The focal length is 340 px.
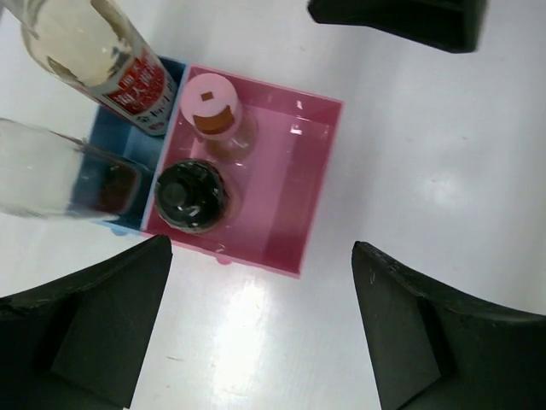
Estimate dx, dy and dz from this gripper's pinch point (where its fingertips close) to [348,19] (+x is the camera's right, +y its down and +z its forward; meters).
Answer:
(0.041, -0.105, 0.006)

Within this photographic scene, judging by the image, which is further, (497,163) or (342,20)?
(497,163)

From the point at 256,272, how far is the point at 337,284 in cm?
9.0

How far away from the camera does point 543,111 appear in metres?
0.374

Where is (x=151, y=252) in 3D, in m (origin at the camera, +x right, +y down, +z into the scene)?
(-0.047, 0.017, 0.129)

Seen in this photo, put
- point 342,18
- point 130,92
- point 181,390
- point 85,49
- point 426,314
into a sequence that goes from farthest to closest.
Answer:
point 181,390, point 130,92, point 85,49, point 342,18, point 426,314

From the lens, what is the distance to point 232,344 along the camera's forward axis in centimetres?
36.8

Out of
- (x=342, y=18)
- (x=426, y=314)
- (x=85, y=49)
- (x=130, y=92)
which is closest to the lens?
(x=426, y=314)

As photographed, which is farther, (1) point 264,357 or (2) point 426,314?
(1) point 264,357

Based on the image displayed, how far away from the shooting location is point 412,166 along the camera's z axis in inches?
14.74

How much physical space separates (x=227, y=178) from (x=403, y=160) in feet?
0.675

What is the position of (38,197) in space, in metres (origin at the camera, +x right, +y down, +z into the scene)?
(-0.140, -0.006, 0.198)

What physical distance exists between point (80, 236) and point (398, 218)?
358 mm

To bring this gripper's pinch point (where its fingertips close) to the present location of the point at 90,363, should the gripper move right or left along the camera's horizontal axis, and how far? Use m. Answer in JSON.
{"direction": "left", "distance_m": 0.042}

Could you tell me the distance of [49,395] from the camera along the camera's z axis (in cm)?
7.4

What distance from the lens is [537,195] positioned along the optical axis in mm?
370

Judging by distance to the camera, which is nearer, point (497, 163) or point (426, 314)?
point (426, 314)

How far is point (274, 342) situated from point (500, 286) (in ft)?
0.842

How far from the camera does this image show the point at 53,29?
19.5 centimetres

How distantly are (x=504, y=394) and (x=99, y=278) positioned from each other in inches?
3.82

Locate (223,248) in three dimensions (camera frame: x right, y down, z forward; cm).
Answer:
(-5.1, 4.1, 34.2)

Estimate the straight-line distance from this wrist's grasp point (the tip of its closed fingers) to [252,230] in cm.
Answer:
22.3

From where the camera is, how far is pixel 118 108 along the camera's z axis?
26.9cm

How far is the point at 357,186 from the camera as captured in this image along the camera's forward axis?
1.229 ft

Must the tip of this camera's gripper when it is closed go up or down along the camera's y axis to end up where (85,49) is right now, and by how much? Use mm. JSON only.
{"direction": "up", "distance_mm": 116}

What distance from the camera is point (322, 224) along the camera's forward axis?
1.224 ft

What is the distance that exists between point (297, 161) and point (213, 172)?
0.133 meters
